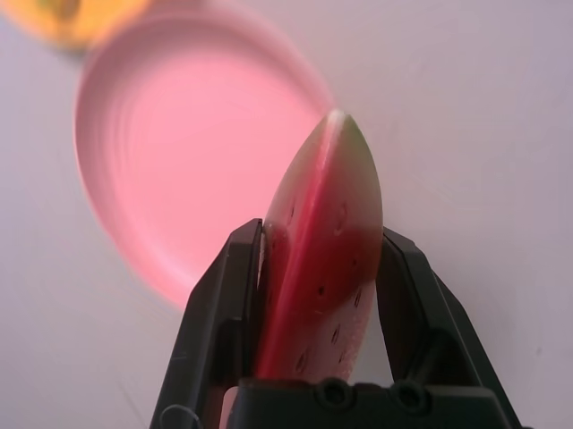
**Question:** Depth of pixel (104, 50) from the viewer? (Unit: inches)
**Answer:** Roughly 8.0 inches

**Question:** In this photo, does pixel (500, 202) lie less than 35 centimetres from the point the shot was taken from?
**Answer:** Yes

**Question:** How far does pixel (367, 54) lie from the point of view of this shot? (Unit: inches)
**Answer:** Roughly 6.4 inches

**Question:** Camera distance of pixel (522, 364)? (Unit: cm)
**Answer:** Roughly 18.4 centimetres

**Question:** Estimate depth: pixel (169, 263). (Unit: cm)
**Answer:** Roughly 24.7 centimetres

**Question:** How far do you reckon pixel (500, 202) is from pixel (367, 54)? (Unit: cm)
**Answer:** Roughly 9.2 centimetres

